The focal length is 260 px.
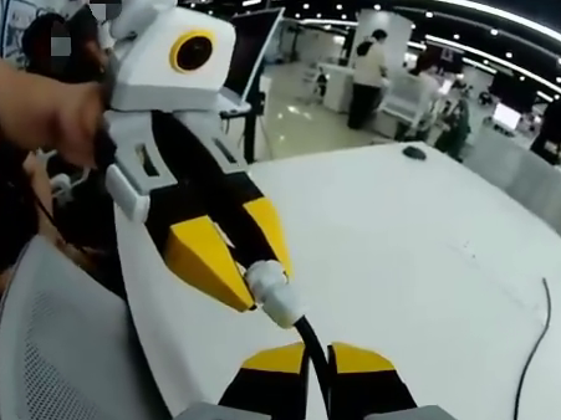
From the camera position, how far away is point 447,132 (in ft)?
6.712

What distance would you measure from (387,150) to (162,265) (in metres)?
0.809

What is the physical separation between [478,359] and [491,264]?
27.2 centimetres

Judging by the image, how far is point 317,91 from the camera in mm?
4250

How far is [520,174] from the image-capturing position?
0.730 meters

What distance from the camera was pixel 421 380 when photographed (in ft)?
0.812

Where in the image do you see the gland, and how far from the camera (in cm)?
[276, 290], 11.4 cm

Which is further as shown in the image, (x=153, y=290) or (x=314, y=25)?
(x=314, y=25)

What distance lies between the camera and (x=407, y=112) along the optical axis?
239.7cm

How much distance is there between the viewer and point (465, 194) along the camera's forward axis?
2.271ft

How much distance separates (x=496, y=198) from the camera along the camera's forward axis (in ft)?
2.368

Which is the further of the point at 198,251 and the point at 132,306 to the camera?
the point at 132,306

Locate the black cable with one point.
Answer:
(312,349)

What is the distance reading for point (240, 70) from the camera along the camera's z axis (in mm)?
557

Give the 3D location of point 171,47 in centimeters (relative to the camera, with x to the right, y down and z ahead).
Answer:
(-6.2, -8.8, 11.5)

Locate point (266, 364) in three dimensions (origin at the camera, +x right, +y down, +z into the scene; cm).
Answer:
(-0.6, 5.4, 8.1)

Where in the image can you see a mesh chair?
(61, 404)

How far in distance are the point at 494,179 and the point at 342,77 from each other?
3.400 metres

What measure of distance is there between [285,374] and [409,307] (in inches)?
13.66

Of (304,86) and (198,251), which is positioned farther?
(304,86)
